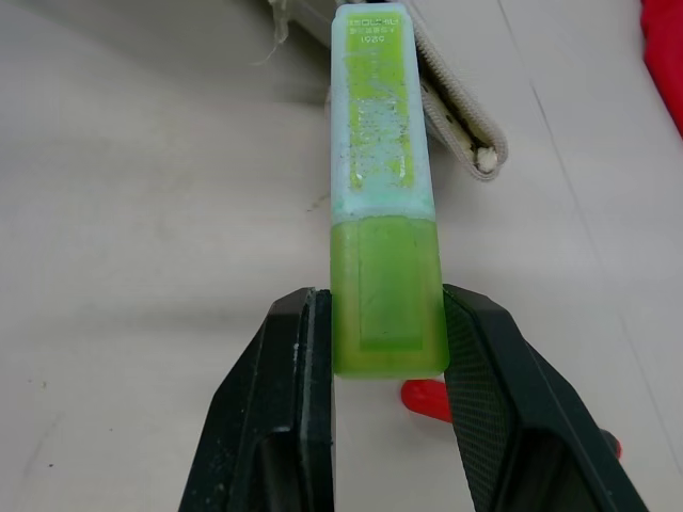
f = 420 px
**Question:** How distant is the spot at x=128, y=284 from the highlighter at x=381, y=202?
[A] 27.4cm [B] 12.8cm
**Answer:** [B] 12.8cm

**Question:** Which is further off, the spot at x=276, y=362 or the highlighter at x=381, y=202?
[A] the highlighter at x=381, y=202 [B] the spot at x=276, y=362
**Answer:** [A] the highlighter at x=381, y=202

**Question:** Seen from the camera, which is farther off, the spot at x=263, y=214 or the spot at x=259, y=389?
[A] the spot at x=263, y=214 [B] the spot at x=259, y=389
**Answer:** [A] the spot at x=263, y=214

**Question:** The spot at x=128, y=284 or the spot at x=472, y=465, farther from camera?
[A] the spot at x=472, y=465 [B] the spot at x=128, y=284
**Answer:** [B] the spot at x=128, y=284

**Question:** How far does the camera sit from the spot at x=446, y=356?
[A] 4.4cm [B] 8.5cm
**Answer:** [B] 8.5cm

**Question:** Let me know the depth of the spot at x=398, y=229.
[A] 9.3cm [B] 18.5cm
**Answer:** [A] 9.3cm

